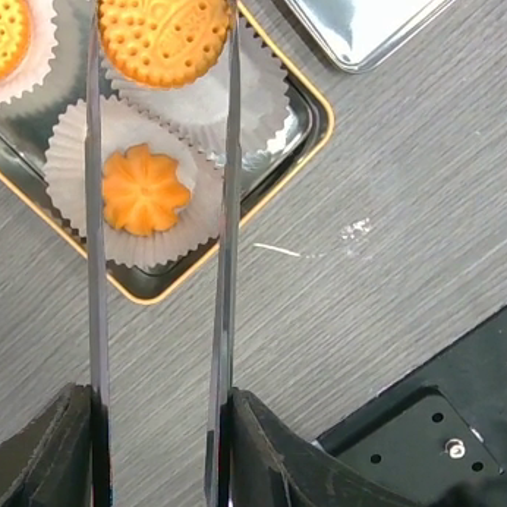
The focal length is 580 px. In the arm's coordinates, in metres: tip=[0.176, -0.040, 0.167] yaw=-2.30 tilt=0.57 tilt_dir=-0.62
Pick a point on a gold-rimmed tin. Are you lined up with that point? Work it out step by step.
Gold-rimmed tin: pixel (142, 285)
Going straight down, the gripper lands at: (183, 271)
Offset right in the image ≈ -0.021 m
Offset up in the image ≈ -0.008 m
Image right, in the arm's axes = (cos(yaw), sin(yaw)) = (cos(-2.30), sin(-2.30)) = (-0.666, -0.746)
Image up, in the arm's axes = (-sin(yaw), cos(yaw)) = (0.746, -0.666)
Move = offset right × image right + offset up × image up = -0.021 × (-0.666, -0.746) + (-0.008) × (0.746, -0.666) = (0.008, 0.021) m
Target = tip + move = (0.176, -0.040) + (0.008, 0.021) = (0.184, -0.019) m
Length of the move = √(0.008² + 0.021²) = 0.022 m
Lined up (within 0.02 m)? 0.022 ≥ 0.02, so no
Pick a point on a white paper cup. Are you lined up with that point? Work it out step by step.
White paper cup: pixel (268, 95)
Going straight down, the gripper lands at: (183, 271)
Offset right in the image ≈ 0.037 m
Offset up in the image ≈ 0.083 m
Image right, in the arm's axes = (cos(yaw), sin(yaw)) = (cos(-2.30), sin(-2.30)) = (-0.666, -0.746)
Image up, in the arm's axes = (-sin(yaw), cos(yaw)) = (0.746, -0.666)
Move = offset right × image right + offset up × image up = 0.037 × (-0.666, -0.746) + 0.083 × (0.746, -0.666) = (0.037, -0.083) m
Target = tip + move = (0.176, -0.040) + (0.037, -0.083) = (0.213, -0.123) m
Length of the move = √(0.037² + (-0.083)²) = 0.091 m
Lined up (within 0.02 m)? 0.091 ≥ 0.02, so no
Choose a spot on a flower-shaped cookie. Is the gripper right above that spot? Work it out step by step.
Flower-shaped cookie: pixel (145, 188)
Going straight down, the gripper lands at: (183, 271)
Offset right in the image ≈ -0.017 m
Offset up in the image ≈ 0.042 m
Image right, in the arm's axes = (cos(yaw), sin(yaw)) = (cos(-2.30), sin(-2.30)) = (-0.666, -0.746)
Image up, in the arm's axes = (-sin(yaw), cos(yaw)) = (0.746, -0.666)
Move = offset right × image right + offset up × image up = -0.017 × (-0.666, -0.746) + 0.042 × (0.746, -0.666) = (0.043, -0.015) m
Target = tip + move = (0.176, -0.040) + (0.043, -0.015) = (0.219, -0.055) m
Length of the move = √(0.043² + (-0.015)²) = 0.046 m
Lined up (within 0.02 m)? 0.046 ≥ 0.02, so no
